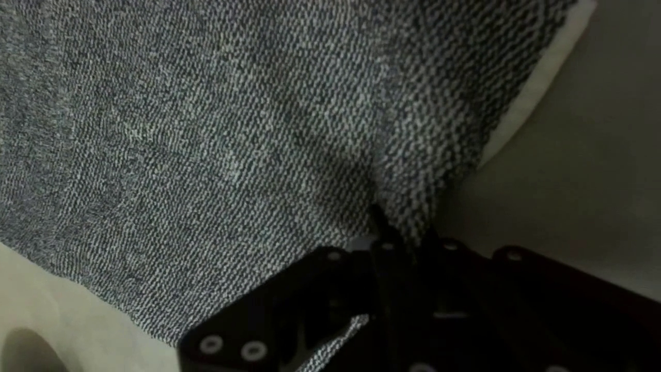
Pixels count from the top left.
Q1. What is the Euclidean distance between pixel (97,93) and pixel (465,233) (inches)?
A1. 9.1

Q2. Is it pixel (17,71) or pixel (510,206) that's closer to the camera?
A2. pixel (510,206)

Q3. Does the camera see pixel (158,207) from a shorter distance than pixel (358,243)?
A3. No.

Q4. How far into the scene is pixel (345,216), counting from the camera (inches)?
A4. 6.8

